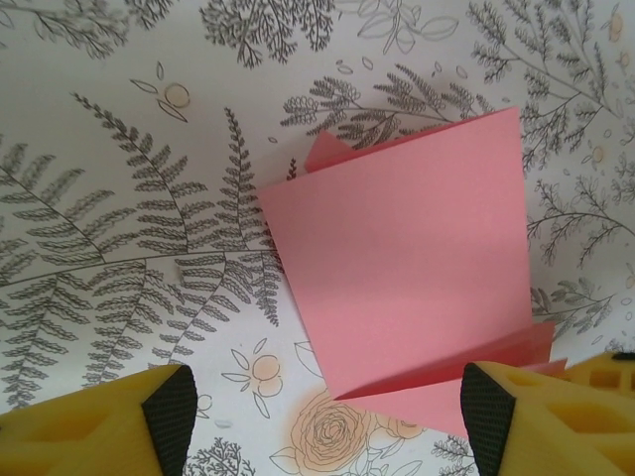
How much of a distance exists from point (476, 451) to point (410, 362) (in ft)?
0.250

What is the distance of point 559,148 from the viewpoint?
200 mm

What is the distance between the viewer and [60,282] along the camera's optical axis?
11.5cm

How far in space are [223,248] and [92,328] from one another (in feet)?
0.155

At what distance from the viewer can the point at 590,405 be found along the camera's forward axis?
6.9 cm

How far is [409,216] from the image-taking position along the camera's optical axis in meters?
0.142

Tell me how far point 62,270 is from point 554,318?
234 mm

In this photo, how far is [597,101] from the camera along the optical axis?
0.685 ft

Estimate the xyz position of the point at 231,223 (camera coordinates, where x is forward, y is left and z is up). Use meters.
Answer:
(0.134, 0.031, 0.005)

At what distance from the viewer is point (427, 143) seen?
0.440 ft

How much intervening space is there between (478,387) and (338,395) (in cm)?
8.8

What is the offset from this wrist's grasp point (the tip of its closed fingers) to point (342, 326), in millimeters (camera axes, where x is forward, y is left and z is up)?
(57, -7, 0)

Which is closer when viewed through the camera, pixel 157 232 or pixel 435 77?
pixel 157 232

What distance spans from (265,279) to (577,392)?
9.9cm

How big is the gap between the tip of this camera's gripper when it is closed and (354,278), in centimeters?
5.6

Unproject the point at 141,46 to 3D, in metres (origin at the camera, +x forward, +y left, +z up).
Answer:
(0.116, 0.054, 0.058)

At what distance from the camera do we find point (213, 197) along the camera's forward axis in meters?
0.130

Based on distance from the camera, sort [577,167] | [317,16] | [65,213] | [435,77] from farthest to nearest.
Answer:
[577,167]
[435,77]
[317,16]
[65,213]

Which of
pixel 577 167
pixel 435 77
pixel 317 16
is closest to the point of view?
pixel 317 16

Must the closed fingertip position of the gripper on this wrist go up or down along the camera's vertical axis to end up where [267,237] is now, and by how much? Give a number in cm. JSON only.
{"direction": "up", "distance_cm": 3.5}

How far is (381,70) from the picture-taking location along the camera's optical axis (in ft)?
0.496

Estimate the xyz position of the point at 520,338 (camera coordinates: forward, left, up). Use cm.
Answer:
(17.2, -8.9, -4.5)

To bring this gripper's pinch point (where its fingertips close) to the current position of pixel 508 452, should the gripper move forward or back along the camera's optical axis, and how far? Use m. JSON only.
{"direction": "back", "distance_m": 0.022}

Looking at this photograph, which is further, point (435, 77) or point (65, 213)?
point (435, 77)

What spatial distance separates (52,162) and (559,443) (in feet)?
0.444

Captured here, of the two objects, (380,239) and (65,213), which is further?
(380,239)

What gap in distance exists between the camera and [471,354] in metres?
0.167
